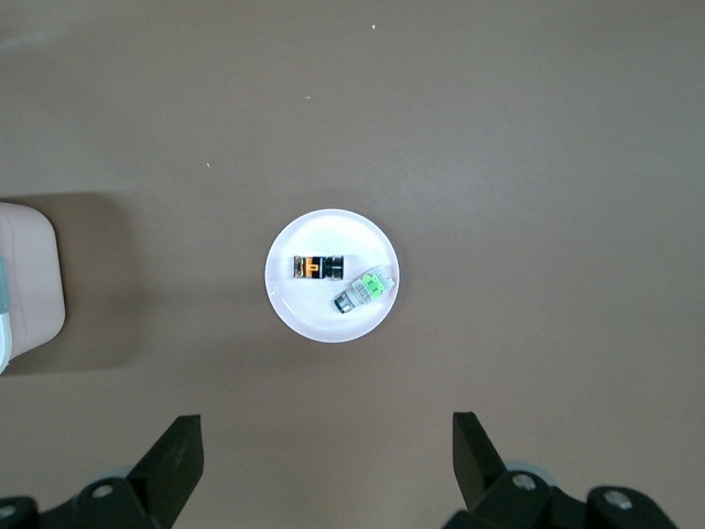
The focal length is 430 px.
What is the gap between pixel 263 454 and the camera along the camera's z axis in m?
0.625

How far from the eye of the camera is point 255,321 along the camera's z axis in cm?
61.0

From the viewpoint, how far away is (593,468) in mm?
614

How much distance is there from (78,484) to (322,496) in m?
0.367

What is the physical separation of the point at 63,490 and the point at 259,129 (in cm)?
61.3

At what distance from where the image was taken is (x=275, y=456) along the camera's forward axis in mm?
625

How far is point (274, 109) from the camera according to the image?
0.585 metres

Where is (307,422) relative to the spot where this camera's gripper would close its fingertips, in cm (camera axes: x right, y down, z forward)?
(-5.8, 16.8, 45.6)

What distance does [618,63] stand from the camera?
56.8 centimetres

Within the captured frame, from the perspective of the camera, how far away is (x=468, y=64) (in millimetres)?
573

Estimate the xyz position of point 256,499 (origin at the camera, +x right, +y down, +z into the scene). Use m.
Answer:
(-0.148, 0.348, 0.631)

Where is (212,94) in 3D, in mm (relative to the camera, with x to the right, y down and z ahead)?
(-197, -238, 585)

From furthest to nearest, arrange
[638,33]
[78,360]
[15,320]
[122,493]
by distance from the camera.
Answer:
1. [78,360]
2. [638,33]
3. [15,320]
4. [122,493]

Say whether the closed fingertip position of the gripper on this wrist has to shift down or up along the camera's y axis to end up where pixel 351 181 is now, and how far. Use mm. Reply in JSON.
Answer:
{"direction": "up", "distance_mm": 177}

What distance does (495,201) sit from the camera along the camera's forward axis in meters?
0.587

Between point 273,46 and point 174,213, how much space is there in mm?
268

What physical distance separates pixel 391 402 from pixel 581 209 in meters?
0.379

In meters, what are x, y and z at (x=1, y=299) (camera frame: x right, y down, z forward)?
(-0.384, 0.036, 0.459)

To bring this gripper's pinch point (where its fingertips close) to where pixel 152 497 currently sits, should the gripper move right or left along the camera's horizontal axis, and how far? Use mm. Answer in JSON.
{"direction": "left", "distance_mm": 44}

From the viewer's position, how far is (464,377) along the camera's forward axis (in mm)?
609

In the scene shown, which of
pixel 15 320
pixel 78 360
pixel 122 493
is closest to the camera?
pixel 122 493

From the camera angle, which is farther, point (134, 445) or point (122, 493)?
point (134, 445)

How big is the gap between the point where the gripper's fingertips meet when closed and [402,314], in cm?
44.7

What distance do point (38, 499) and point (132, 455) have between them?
0.532ft

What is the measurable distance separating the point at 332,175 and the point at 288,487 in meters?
0.460
